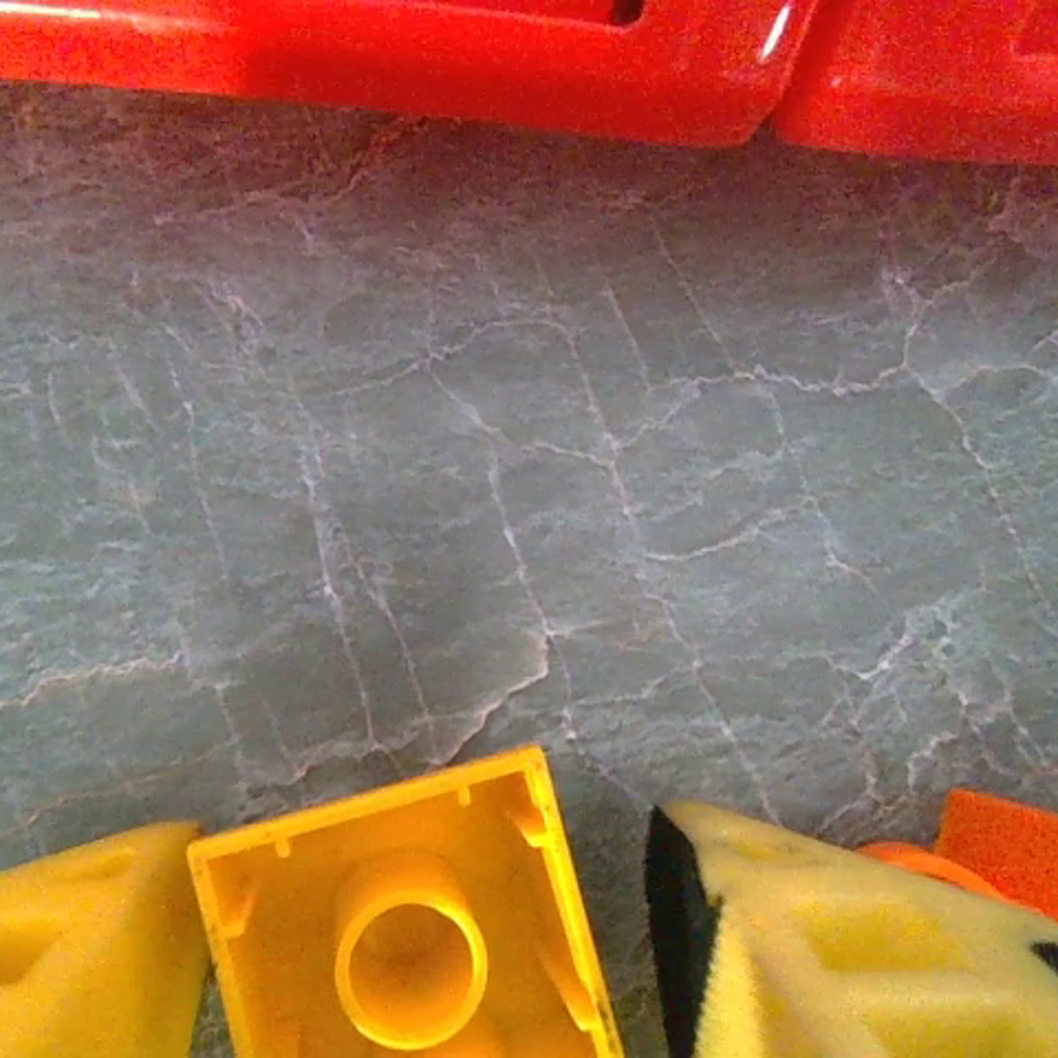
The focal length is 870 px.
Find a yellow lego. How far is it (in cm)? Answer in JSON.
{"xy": [406, 915], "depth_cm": 8.3}
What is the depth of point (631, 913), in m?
0.099
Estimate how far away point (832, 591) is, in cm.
10.5
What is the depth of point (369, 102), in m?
0.078
